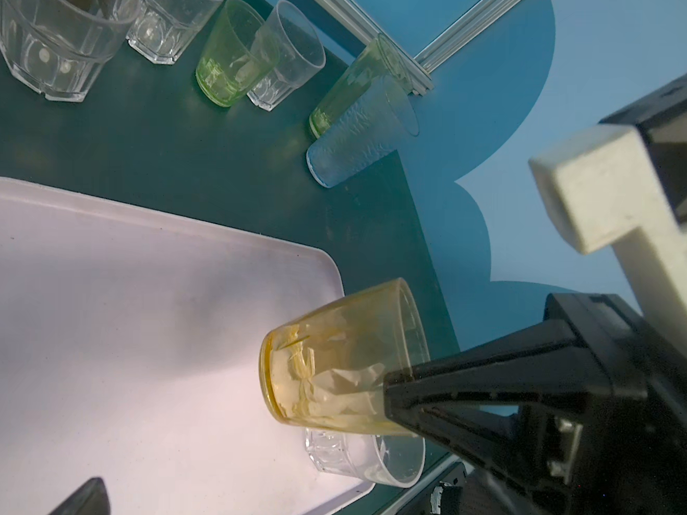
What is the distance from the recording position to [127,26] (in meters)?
0.24

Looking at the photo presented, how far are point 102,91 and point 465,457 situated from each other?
37.1cm

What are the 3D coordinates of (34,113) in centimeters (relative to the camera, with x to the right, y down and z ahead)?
(-23.6, -10.3, 24.0)

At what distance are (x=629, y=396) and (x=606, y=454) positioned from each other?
0.86 inches

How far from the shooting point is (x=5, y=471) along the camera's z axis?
0.515ft

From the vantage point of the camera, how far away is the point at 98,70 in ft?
0.84

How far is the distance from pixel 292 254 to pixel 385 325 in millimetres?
254

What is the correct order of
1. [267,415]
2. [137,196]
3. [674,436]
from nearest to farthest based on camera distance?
[674,436] < [137,196] < [267,415]

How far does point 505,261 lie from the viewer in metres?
0.75

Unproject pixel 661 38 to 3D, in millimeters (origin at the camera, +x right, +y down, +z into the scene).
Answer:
(483, -315, 673)

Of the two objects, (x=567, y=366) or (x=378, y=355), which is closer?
(x=567, y=366)

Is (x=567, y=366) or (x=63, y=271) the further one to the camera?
(x=63, y=271)

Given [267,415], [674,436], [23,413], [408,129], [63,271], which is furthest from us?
[408,129]

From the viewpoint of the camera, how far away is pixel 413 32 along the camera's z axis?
2.620ft

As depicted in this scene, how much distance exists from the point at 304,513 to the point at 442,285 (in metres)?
0.58

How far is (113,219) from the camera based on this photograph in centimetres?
25.8

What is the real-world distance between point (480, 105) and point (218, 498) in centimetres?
81.3

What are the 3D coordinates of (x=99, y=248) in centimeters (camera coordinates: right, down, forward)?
(-18.6, -0.6, 24.0)

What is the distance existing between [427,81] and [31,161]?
0.81 metres

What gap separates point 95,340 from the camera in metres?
0.22

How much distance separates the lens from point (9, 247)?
19.5cm

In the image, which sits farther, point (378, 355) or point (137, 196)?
point (137, 196)

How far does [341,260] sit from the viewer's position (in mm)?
500
